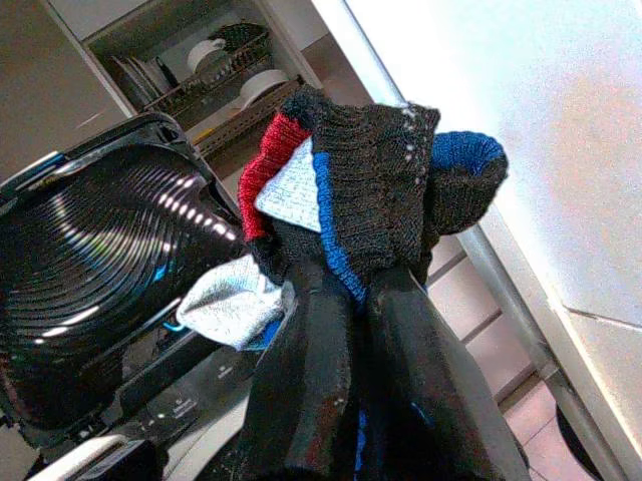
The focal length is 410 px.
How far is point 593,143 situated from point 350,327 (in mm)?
180

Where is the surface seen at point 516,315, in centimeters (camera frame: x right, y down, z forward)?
(15.5, 6.2, 32.0)

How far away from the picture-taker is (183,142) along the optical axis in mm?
689

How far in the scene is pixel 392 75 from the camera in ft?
0.907

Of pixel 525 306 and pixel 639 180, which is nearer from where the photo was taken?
pixel 639 180

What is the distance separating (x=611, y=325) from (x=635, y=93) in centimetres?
15.9

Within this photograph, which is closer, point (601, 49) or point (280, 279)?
point (280, 279)

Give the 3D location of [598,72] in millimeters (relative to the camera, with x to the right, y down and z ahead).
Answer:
(115, -68, 167)

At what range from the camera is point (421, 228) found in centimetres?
9.0

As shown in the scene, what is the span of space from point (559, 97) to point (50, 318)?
714 mm

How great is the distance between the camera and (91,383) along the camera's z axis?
66.5 cm

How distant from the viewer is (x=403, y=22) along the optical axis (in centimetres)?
24.6

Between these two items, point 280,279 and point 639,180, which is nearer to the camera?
point 280,279

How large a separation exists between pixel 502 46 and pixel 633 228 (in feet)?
0.363

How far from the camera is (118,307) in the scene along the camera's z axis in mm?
643

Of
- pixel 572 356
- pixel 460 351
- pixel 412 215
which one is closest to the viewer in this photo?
pixel 460 351

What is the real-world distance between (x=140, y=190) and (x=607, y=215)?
628 mm

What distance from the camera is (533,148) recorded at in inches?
8.65

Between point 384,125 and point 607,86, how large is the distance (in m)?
0.131

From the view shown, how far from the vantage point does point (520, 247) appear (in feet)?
0.923

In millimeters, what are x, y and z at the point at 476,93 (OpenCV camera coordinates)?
(89, -82, 231)

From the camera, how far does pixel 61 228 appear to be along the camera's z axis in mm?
638

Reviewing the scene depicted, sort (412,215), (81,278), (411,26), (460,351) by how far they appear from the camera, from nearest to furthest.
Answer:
1. (460,351)
2. (412,215)
3. (411,26)
4. (81,278)
